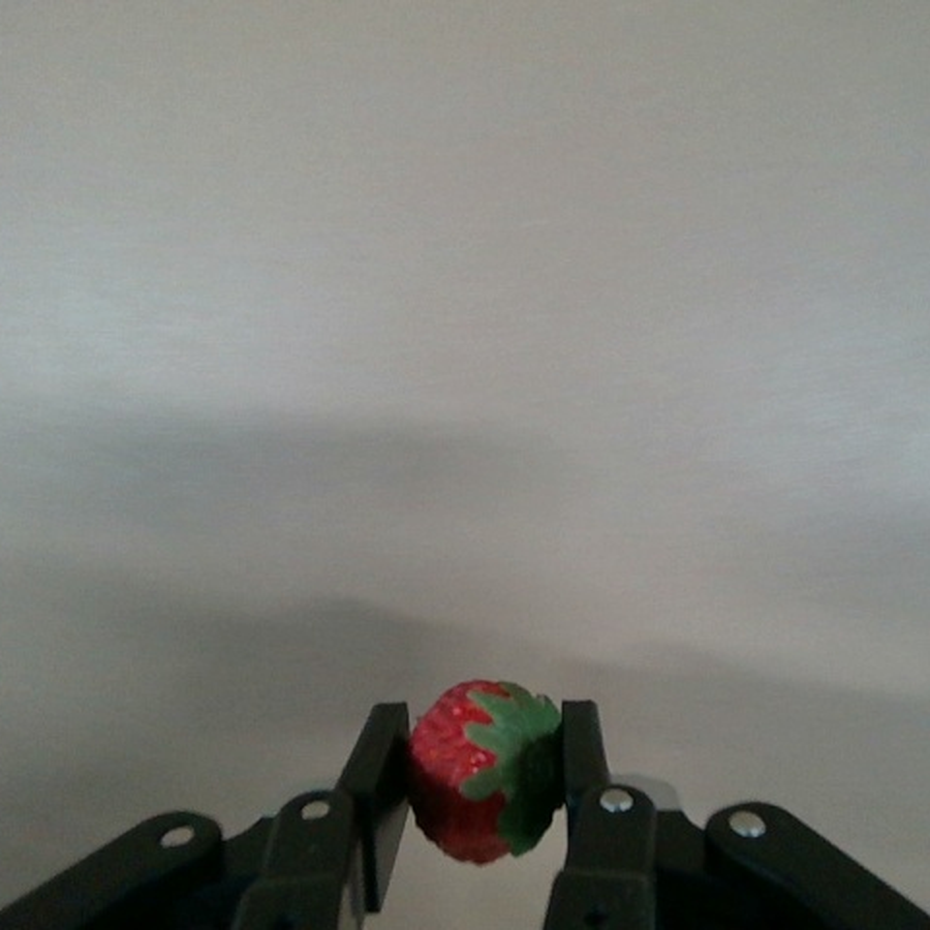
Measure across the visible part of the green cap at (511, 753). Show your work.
Physical size ≈ 3.0 cm
Edges: (511, 682), (511, 847)
Size in the image = 847 - 682 = 165 px
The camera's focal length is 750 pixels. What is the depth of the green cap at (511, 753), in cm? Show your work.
Depth = focal length × physical size / size in the image = 750 × 3.0 / 165 = 13.6 cm
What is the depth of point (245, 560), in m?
0.231
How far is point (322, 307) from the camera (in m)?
0.227
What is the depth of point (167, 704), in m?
0.235
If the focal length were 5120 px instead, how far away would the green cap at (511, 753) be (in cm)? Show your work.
Depth = focal length × physical size / size in the image = 5120 × 3.0 / 165 = 93.1 cm
